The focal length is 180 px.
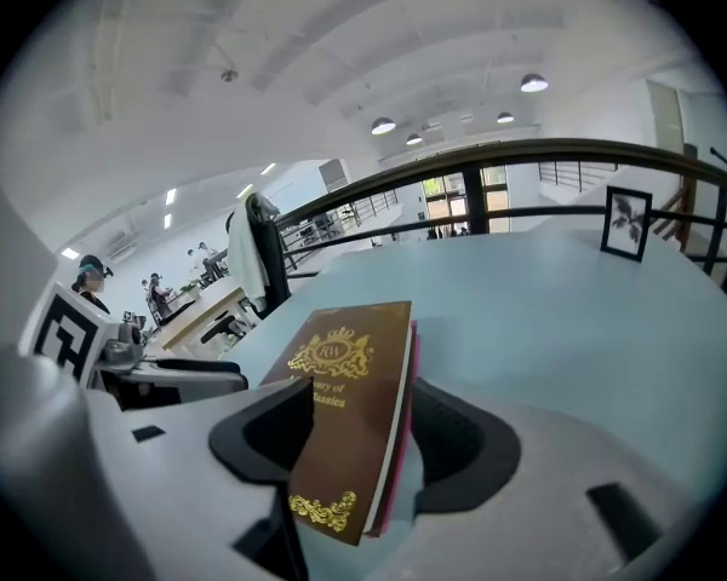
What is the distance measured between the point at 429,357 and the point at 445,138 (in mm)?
6763

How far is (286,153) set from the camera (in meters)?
2.936

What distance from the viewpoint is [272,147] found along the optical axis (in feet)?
8.693

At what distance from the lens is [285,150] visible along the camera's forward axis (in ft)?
9.508

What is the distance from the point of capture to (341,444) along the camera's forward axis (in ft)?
0.349

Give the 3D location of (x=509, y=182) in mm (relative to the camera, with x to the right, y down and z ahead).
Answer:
(4653, -3439, 4395)

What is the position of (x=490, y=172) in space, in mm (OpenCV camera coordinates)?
(4130, -3835, 4639)

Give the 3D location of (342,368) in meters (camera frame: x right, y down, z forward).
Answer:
(-0.020, 0.075, 0.167)

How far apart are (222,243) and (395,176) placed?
6365 millimetres

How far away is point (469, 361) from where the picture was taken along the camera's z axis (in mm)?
207

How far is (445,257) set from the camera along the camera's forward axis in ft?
1.536

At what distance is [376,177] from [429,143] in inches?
246.55

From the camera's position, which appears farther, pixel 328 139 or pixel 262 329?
pixel 328 139

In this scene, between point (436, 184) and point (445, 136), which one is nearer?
point (445, 136)

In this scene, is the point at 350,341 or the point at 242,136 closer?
the point at 350,341

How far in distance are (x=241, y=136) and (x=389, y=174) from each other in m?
3.361

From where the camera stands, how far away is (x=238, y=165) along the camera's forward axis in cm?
222.5

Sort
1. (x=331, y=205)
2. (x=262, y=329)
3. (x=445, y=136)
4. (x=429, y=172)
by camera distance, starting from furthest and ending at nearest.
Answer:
1. (x=445, y=136)
2. (x=331, y=205)
3. (x=429, y=172)
4. (x=262, y=329)

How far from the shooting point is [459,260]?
42.7cm

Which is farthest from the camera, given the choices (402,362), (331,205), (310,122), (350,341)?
(310,122)

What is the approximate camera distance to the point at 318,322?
24.9 centimetres

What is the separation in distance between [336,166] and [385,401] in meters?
5.925

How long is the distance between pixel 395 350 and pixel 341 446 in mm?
94
